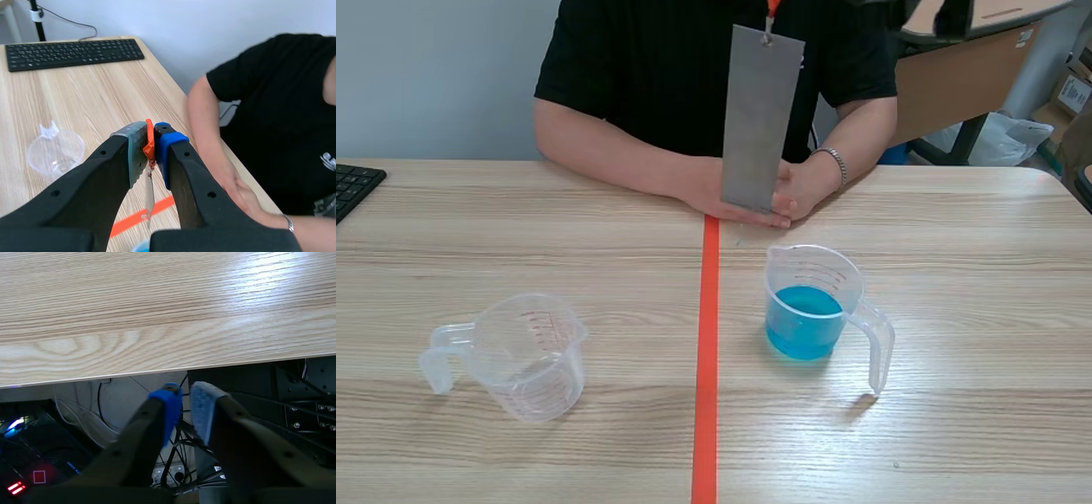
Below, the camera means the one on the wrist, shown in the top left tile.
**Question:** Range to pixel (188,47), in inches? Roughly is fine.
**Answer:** About 33 inches.

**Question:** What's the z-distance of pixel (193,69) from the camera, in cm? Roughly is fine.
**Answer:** About 89 centimetres.

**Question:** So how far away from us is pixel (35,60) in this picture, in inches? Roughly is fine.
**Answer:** About 24 inches.

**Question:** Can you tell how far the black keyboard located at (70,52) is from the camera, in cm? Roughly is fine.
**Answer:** About 66 centimetres.

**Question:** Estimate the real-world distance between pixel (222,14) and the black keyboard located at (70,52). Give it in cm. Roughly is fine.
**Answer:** About 53 centimetres.

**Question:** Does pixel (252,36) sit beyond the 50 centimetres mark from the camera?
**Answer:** Yes.

